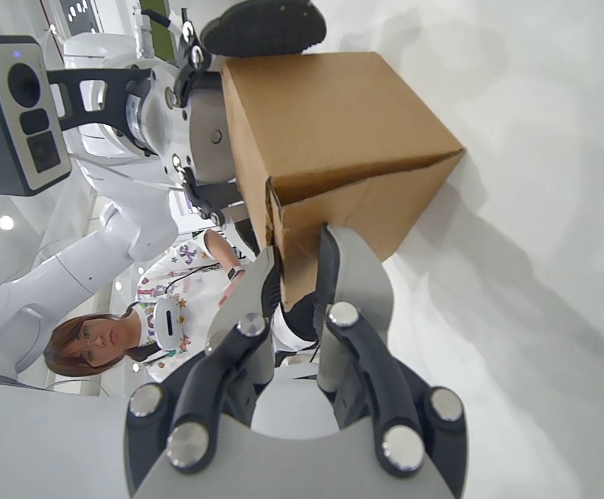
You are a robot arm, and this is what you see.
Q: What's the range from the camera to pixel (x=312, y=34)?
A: approximately 12.0 cm
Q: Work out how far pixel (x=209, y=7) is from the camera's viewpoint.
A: approximately 10.1 cm
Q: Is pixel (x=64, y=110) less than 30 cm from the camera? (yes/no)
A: yes
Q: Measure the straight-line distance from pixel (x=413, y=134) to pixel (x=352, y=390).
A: approximately 9.4 cm
